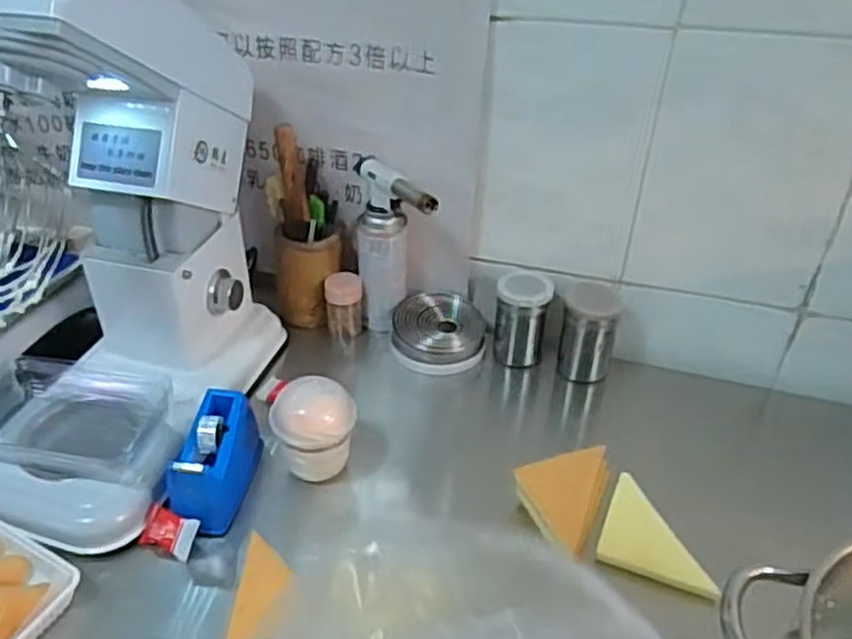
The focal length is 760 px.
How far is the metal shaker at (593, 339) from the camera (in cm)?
96.1
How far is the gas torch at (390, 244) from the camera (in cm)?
99.1
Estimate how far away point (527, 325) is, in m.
0.96
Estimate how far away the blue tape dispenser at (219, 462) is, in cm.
82.3
